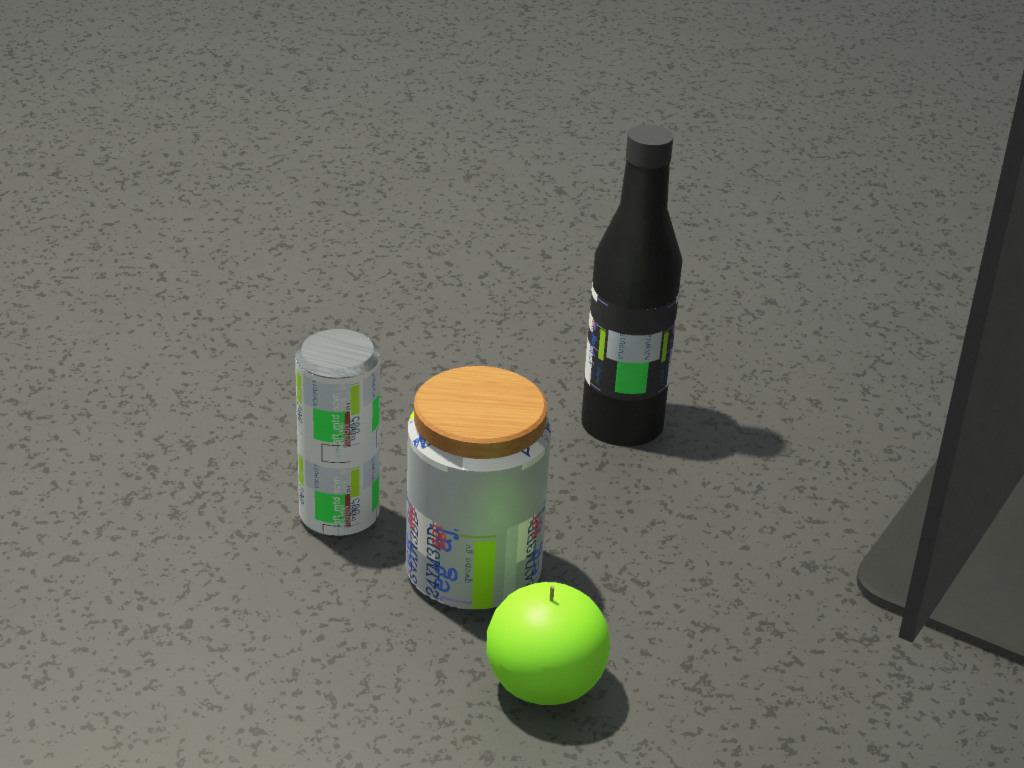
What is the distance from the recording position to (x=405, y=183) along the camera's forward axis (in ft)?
5.28

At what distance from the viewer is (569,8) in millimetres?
1949

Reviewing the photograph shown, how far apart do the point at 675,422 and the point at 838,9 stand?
817mm

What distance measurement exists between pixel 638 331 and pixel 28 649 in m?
0.45

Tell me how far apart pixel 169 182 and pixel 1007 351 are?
88.5 cm

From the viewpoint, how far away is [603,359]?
1268 millimetres

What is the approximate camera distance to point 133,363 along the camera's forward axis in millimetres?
1359

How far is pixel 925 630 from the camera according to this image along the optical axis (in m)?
1.15

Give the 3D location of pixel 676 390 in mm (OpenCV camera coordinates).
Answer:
(123, 5, 1362)

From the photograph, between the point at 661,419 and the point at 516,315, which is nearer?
the point at 661,419

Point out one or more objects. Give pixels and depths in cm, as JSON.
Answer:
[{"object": "bottle", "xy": [634, 301], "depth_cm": 123.2}]

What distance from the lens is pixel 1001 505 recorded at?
105.1 centimetres

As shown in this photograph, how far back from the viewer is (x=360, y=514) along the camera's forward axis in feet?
3.91

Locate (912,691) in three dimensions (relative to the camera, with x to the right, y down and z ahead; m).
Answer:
(0.242, 0.186, 1.107)

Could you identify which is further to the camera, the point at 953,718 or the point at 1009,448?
the point at 953,718

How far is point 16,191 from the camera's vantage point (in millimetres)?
1566

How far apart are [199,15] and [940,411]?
0.93m

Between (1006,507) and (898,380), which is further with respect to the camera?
(898,380)
